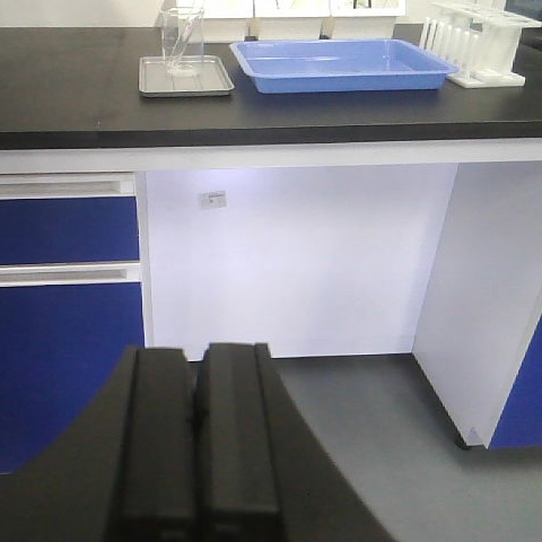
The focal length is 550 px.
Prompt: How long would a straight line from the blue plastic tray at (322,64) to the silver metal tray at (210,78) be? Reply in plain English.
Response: The distance is about 9.5 inches.

